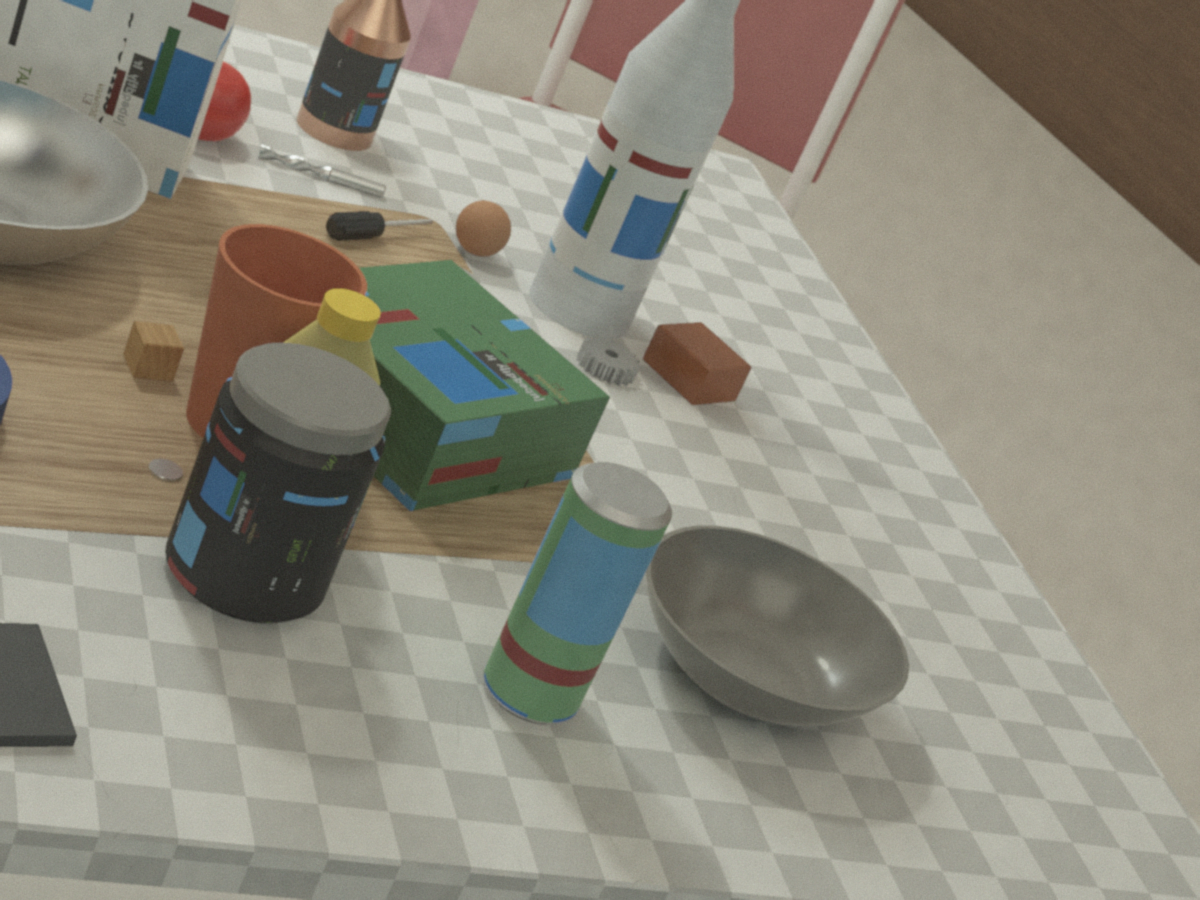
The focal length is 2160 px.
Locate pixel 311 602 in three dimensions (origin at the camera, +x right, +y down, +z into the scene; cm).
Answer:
(-14.5, 7.7, 108.8)

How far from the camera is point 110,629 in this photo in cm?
103.4

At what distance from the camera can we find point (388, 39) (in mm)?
1565

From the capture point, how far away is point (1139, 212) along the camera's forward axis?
5333 millimetres

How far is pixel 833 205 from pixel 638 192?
3.15m

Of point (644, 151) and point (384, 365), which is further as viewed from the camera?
point (644, 151)

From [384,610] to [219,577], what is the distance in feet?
0.35

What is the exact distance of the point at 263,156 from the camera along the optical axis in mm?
1534

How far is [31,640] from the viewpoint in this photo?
99.5cm

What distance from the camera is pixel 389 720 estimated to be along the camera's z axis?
105.8cm

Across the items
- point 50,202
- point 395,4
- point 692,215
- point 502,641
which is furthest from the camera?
point 692,215

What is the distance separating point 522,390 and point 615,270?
24.0cm

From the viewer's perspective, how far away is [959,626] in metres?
1.36

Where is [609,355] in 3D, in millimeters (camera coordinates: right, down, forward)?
(6, -64, 1469)

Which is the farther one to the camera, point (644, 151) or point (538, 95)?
point (538, 95)

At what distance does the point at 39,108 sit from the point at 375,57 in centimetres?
29.2

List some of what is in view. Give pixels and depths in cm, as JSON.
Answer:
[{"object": "bowl", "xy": [772, 628], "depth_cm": 125.3}, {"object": "block", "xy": [696, 363], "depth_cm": 146.4}]

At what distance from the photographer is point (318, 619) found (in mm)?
1105
